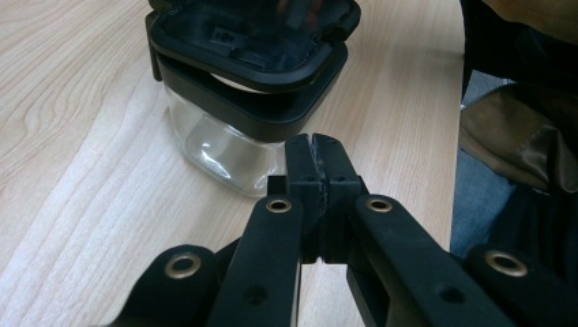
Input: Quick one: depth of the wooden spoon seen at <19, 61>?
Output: I can't spot any wooden spoon.
Input: how far away is the black hinged lid seen at <252, 34> from the camera in this shot
Output: The depth is 12.6 cm.
